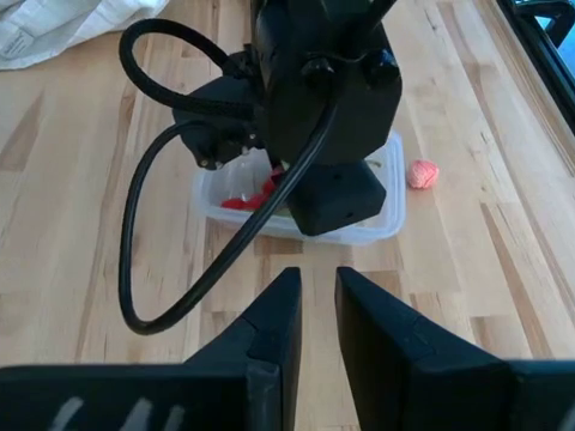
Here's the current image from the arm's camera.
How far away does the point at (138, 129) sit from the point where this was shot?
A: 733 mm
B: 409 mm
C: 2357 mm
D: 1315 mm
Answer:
B: 409 mm
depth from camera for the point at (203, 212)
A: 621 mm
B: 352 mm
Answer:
B: 352 mm
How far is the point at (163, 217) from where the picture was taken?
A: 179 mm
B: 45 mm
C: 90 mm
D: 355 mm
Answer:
D: 355 mm
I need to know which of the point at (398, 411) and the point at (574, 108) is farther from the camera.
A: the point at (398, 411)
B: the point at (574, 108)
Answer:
B: the point at (574, 108)
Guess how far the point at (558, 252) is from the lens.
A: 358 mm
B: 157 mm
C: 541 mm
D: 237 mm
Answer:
A: 358 mm
